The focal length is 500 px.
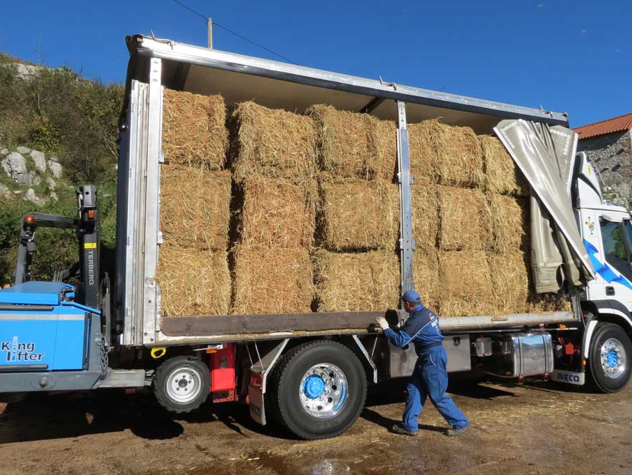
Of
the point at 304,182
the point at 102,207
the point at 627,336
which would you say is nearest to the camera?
the point at 304,182

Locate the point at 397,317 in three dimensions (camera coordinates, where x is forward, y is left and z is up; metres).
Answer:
(5.90, -0.97, -0.95)

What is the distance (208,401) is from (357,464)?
3200 mm

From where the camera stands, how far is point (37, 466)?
15.5 ft

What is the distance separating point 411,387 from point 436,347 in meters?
0.57

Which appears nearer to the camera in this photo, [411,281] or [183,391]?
[183,391]

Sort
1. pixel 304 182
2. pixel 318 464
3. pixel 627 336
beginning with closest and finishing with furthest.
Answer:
pixel 318 464, pixel 304 182, pixel 627 336

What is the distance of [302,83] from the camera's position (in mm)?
5745

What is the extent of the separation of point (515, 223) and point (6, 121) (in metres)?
16.9

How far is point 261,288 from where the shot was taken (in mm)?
5250

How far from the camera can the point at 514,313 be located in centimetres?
671

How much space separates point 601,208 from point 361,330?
4938mm

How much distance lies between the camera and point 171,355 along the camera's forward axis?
5105 mm

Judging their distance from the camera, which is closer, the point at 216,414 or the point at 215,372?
the point at 215,372

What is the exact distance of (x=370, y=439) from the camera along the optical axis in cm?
548

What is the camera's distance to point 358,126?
596cm

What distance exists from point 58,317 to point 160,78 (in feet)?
8.02

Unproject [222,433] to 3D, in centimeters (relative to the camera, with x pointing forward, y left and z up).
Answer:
(575, 107, -224)

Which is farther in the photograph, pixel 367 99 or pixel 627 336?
pixel 627 336

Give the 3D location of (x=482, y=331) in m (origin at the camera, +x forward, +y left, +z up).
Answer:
(6.61, -2.23, -1.25)

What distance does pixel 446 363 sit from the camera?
5944mm

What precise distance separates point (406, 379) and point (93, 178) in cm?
1344

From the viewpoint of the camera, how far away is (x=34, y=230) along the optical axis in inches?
248
